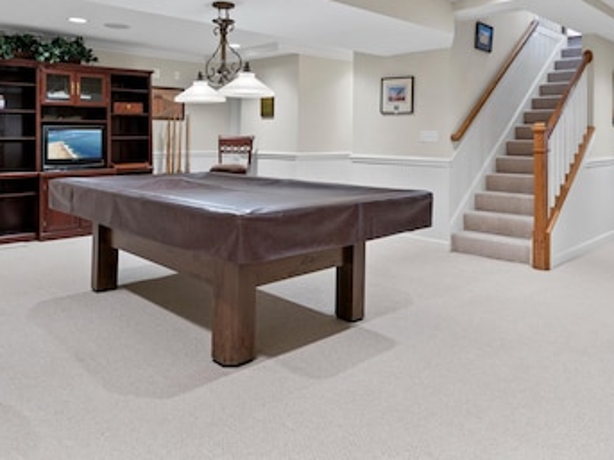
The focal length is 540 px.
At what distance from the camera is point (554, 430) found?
82.2 inches

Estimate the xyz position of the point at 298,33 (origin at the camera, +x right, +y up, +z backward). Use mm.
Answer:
(-79, 1885, -5027)

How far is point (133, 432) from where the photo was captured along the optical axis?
7.03 feet

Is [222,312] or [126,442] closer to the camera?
[126,442]

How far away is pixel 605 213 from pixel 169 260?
496cm

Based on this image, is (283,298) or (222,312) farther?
(283,298)

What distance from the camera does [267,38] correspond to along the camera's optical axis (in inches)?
266

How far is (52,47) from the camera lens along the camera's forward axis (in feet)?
19.4

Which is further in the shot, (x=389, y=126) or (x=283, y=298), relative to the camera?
(x=389, y=126)

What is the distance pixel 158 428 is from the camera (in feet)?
7.11

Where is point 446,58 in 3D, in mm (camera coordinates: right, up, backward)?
(1408, 1731, -5230)

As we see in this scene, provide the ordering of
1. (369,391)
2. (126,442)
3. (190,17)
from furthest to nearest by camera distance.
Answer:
1. (190,17)
2. (369,391)
3. (126,442)

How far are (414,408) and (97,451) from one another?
3.95 ft

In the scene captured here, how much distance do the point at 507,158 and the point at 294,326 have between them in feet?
12.5

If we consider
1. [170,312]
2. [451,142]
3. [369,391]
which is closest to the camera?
[369,391]

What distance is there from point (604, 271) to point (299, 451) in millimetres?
3645

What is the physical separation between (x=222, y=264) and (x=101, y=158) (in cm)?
450

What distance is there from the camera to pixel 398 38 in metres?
4.95

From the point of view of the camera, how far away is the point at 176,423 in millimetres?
2209

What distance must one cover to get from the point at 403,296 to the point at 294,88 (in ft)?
14.1

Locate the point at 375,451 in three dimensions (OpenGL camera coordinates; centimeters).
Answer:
(25, -78, -198)

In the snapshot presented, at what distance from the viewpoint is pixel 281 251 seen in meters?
2.44

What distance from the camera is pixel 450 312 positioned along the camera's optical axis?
3.51 meters
